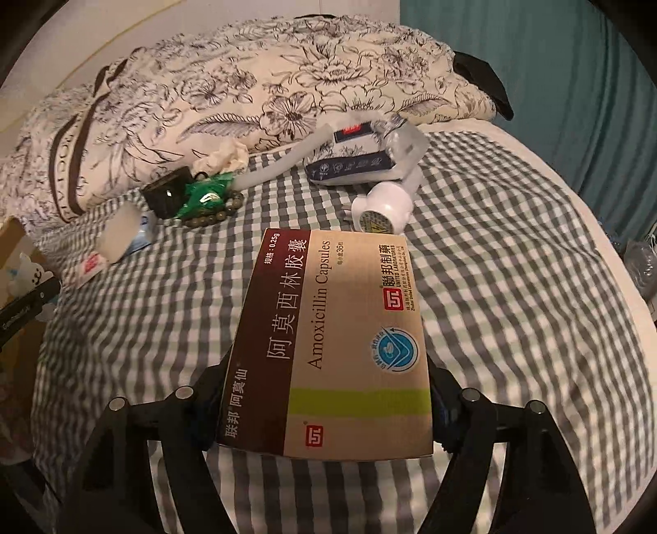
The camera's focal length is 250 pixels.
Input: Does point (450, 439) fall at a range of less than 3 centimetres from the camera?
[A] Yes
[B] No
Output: [B] No
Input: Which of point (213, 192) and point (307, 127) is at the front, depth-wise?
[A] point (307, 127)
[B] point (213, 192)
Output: [B] point (213, 192)
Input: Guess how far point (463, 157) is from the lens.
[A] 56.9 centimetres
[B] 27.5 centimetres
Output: [B] 27.5 centimetres
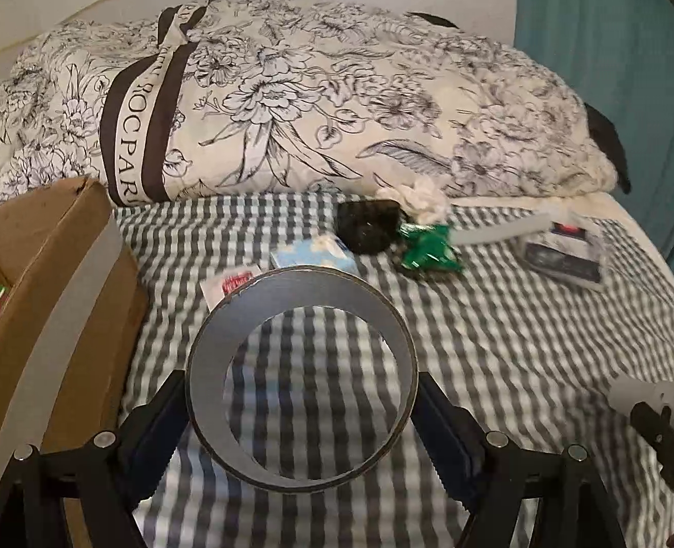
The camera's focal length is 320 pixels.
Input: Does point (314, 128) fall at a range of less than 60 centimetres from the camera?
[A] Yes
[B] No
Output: [A] Yes
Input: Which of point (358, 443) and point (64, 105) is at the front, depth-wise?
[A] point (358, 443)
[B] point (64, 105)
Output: [A] point (358, 443)
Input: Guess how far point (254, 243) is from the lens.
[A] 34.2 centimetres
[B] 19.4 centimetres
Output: [A] 34.2 centimetres
